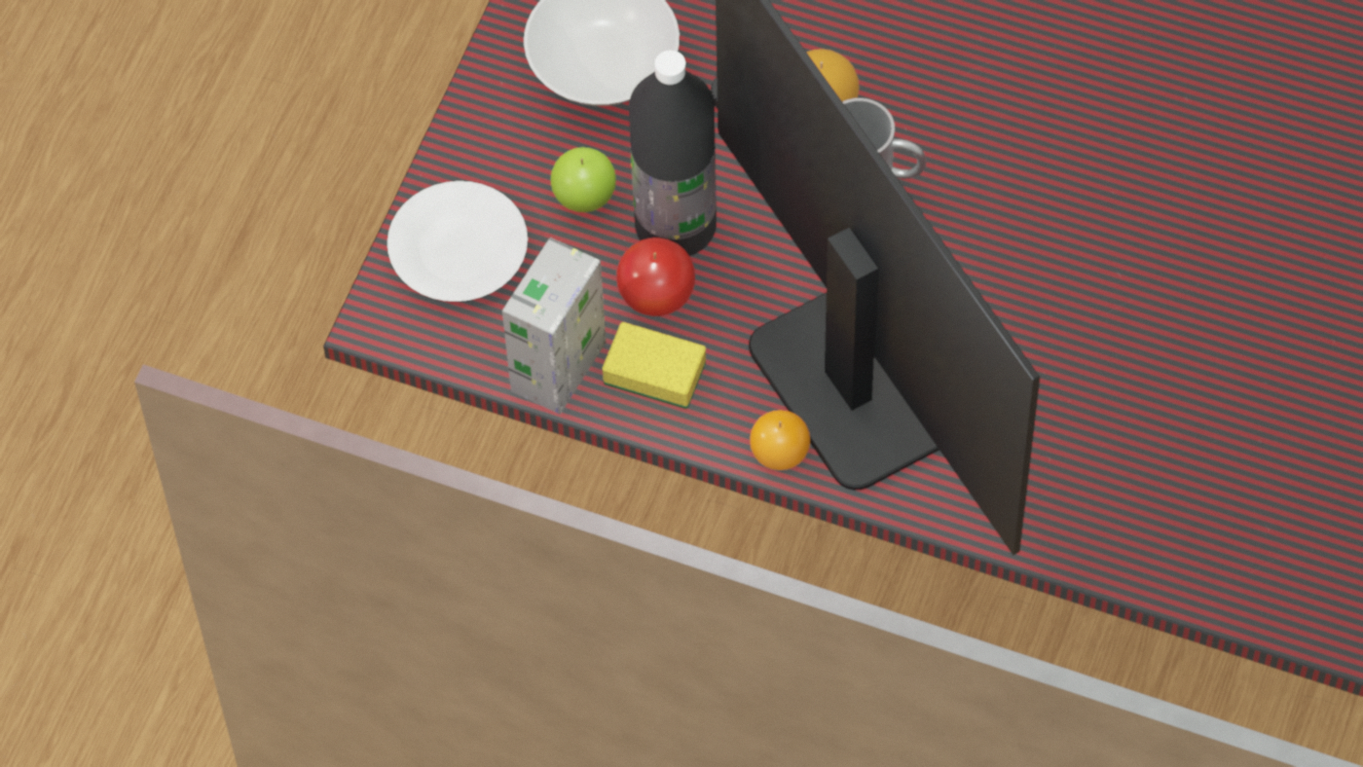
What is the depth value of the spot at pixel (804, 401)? 4.42 m
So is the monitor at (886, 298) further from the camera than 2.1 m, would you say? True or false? true
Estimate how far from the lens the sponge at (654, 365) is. 4.42 m
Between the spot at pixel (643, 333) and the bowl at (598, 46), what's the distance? 0.39 m
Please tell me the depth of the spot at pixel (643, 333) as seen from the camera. 4.44 m
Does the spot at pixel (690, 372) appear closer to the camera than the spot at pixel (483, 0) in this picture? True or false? true
